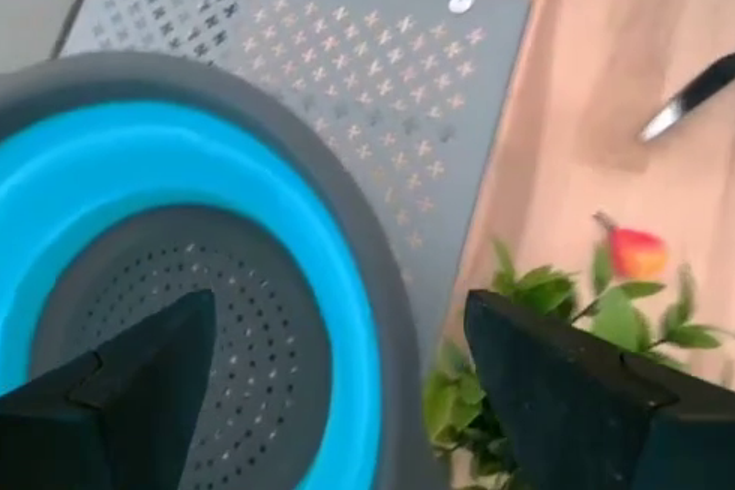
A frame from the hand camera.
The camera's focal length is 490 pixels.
If a tracker's offset is estimated x minus true x (rightward positive), and it put the estimate on the thin knife at pixel (734, 63) when the truth was the plant at pixel (464, 426), is the offset positive or negative?
a: negative
b: positive
b

Making a two-panel strip of the thin knife at pixel (734, 63) and the plant at pixel (464, 426) arranged as they are in the photo, which panel goes on the left, the thin knife at pixel (734, 63) or the plant at pixel (464, 426)?
a: the plant
b: the thin knife
a

Rebuilding this photo as paper cutout layers, should the thin knife at pixel (734, 63) be placed in front of the plant at pixel (464, 426)?
a: no
b: yes
a

A rangefinder aimed at the thin knife at pixel (734, 63) accidentally measured the plant at pixel (464, 426) instead. Is the resulting reading for the thin knife at pixel (734, 63) too high or too low?
a: too high
b: too low
b

